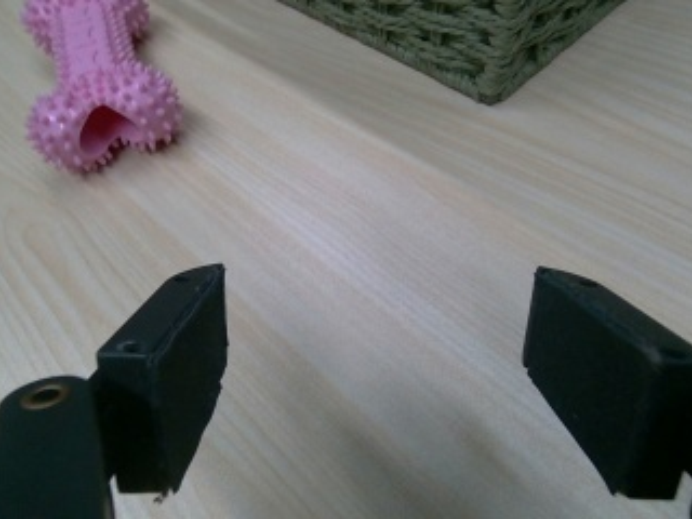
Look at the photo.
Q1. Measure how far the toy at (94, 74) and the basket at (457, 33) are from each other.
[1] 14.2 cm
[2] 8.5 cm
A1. 1

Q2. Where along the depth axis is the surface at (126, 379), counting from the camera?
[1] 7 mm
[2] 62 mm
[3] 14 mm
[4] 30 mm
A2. 2

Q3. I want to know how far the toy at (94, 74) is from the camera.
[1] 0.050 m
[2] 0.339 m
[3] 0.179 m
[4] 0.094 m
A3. 3

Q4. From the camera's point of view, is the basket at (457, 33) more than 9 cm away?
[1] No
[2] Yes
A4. 2

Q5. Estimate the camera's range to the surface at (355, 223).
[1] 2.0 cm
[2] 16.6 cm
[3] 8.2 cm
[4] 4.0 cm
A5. 2

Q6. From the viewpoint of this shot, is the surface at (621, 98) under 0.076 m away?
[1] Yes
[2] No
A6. 2

